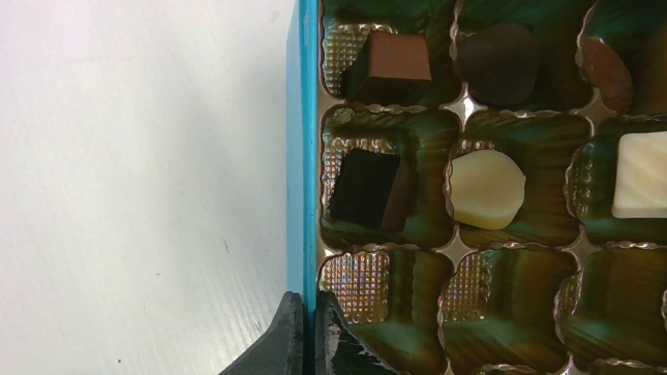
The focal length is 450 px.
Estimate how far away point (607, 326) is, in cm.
21.0
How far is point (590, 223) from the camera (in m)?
0.211
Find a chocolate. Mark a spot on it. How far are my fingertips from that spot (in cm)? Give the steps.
Where the fingertips would meet: pixel (312, 301), depth ≈ 14.9 cm
Chocolate: pixel (376, 182), depth ≈ 20.2 cm
Forward = object depth - fingertip depth = 20.2 - 14.9 = 5.3 cm
Right of the fingertips ≈ 2.9 cm
Down from the fingertips ≈ -4.7 cm
Total distance = √(forward² + right² + down²) = √(5.3² + 2.9² + (-4.7)²) = 7.7 cm
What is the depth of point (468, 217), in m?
0.213
